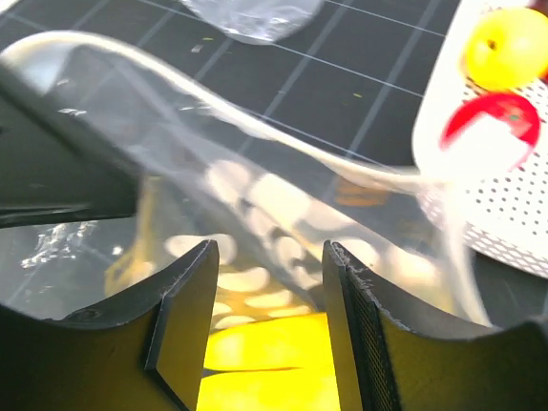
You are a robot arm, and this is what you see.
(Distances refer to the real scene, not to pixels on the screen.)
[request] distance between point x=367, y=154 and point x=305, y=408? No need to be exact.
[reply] It comes to 249mm.
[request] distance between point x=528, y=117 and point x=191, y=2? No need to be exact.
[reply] It comes to 402mm.
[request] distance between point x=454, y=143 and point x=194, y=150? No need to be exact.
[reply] It comes to 252mm.
